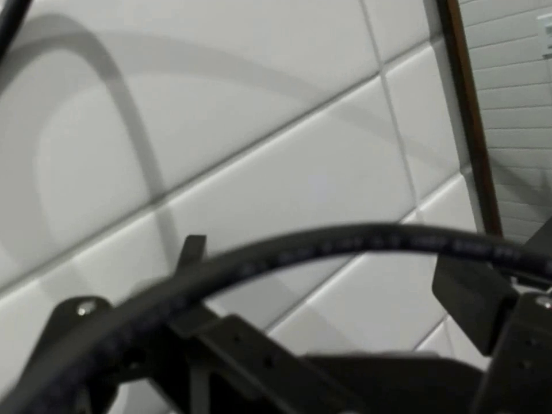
**How far is point (267, 387) from me, looking through this camera?**
around 8 cm

**Say the depth of point (409, 156).**
around 22 cm

**Distance of point (436, 214) from the lens?**
around 24 cm

**What's the distance to point (262, 337) from the camera position?**
around 9 cm

**Guess how far point (145, 261) is from the lens.**
around 14 cm

**Quick check: how far is point (409, 156) from point (267, 387)?**
around 17 cm

